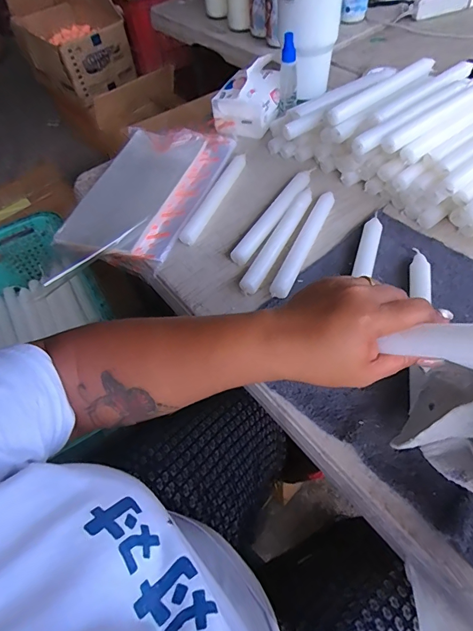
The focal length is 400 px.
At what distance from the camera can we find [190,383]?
1.027 ft

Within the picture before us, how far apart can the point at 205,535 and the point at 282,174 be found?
1.587ft

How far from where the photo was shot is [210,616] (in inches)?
9.06

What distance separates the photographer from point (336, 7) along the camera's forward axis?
578 millimetres

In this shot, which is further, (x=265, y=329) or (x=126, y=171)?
(x=126, y=171)

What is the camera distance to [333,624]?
40.7 centimetres

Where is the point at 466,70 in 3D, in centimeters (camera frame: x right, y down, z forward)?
(32.7, -34.8, 53.7)

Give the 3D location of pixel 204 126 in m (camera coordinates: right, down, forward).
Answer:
(-0.055, -0.330, 0.678)

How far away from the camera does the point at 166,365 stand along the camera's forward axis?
31.2 cm

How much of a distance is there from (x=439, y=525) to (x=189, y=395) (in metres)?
0.221

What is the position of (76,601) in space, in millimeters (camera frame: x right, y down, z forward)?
(-76, 135, 201)

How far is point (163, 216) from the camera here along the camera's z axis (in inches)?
21.89

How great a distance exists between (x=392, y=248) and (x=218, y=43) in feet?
2.712

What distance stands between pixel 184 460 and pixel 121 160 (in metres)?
0.457

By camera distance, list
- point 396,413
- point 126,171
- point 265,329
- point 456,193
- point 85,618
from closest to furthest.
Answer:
1. point 85,618
2. point 265,329
3. point 396,413
4. point 456,193
5. point 126,171

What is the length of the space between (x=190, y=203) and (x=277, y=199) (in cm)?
12.6

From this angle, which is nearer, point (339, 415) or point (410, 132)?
point (339, 415)

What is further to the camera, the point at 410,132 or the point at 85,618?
the point at 410,132

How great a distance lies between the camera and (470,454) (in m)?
0.294

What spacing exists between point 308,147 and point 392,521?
1.690ft

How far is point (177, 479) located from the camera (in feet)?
1.626

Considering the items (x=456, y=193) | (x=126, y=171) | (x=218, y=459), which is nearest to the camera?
(x=456, y=193)

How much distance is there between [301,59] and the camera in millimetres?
623
